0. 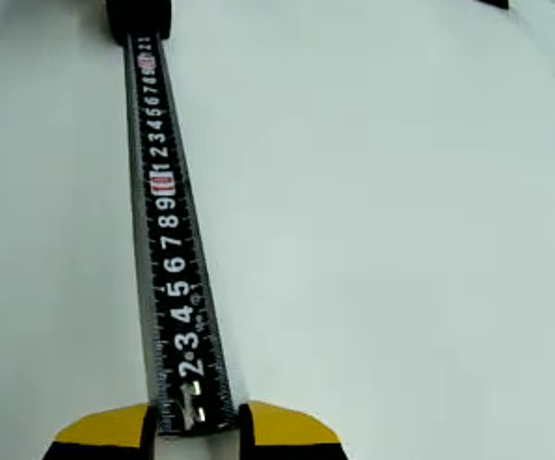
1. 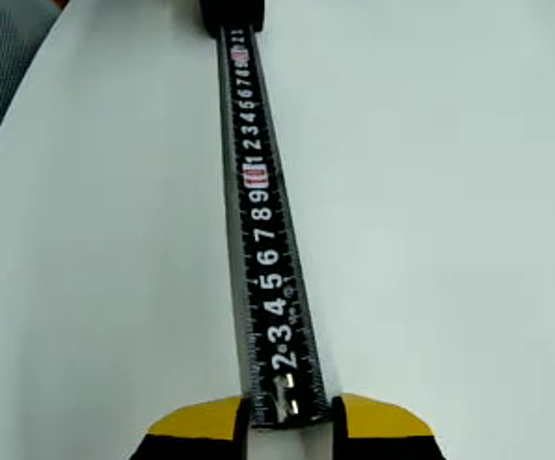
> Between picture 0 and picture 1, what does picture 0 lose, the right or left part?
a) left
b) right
a
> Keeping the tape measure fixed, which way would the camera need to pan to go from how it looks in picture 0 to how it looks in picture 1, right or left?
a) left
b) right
a
